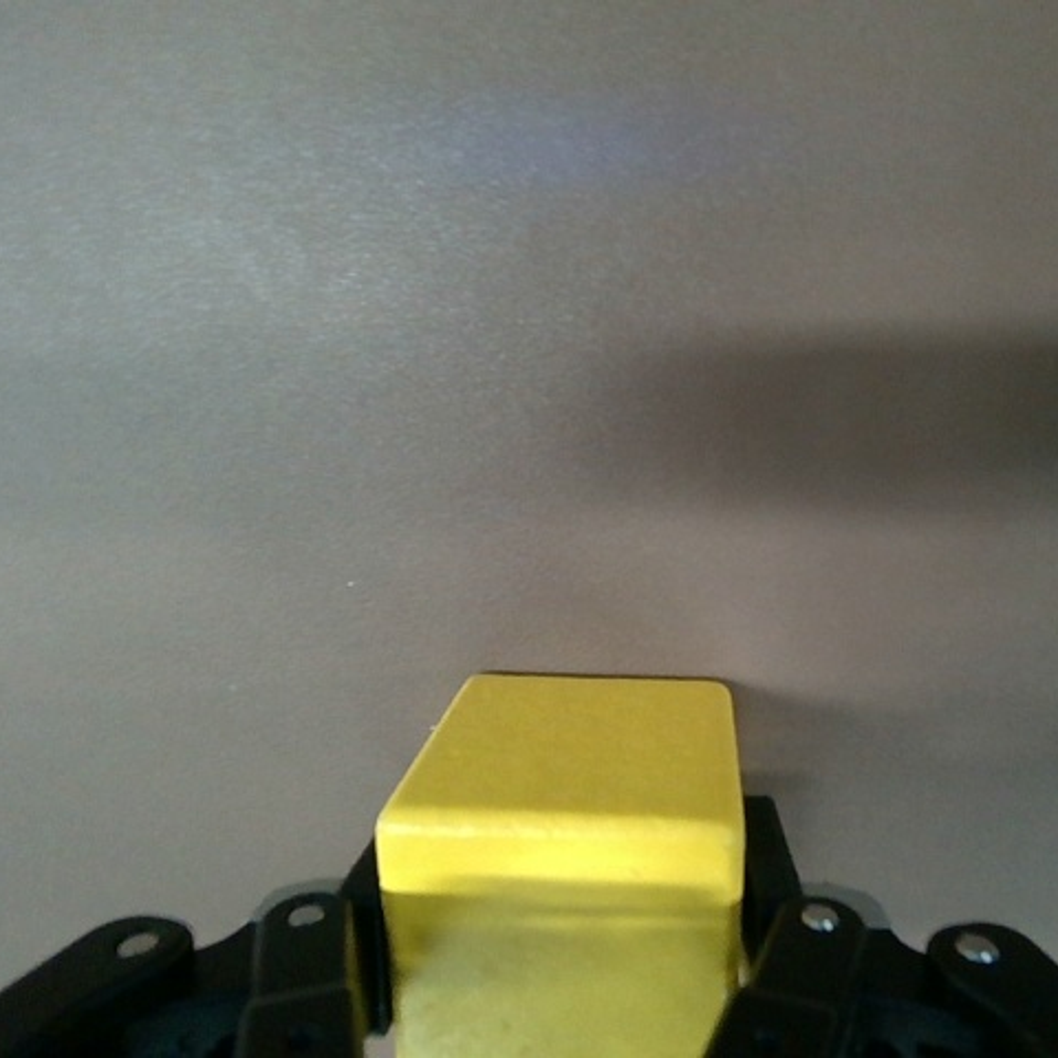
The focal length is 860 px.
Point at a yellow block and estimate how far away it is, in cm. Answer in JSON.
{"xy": [558, 838], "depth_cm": 11.2}
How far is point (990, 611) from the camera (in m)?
0.153
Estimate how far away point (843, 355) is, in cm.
14.4
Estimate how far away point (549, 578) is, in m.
0.156
